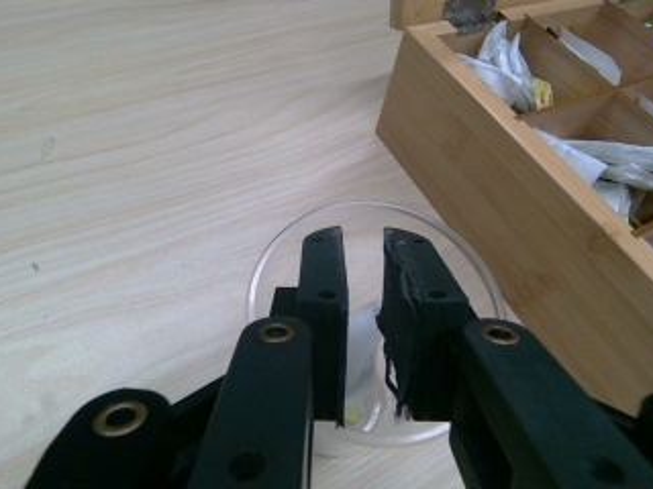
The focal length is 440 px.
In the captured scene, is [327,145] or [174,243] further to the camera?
[327,145]

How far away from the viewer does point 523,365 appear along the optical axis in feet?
0.210

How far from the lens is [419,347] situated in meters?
0.079

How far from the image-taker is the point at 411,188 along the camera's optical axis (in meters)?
0.271

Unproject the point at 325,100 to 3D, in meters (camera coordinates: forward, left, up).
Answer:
(0.307, 0.001, 0.100)

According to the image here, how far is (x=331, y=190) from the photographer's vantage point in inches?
10.30

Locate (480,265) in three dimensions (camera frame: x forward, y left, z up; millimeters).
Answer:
(240, -84, -12)

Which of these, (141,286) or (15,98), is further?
(15,98)

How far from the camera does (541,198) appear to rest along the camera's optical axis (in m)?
0.190

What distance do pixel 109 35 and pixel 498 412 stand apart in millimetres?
361

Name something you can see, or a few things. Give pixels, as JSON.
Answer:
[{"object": "pale tea bag", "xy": [362, 353]}]

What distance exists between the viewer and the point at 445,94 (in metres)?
0.224

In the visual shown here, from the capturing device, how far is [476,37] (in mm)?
246

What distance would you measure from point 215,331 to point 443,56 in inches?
6.92

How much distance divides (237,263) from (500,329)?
0.171 metres

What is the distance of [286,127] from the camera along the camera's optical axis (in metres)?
0.287

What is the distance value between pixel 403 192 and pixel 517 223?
0.253ft

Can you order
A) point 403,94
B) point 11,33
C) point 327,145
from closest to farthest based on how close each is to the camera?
point 403,94, point 327,145, point 11,33
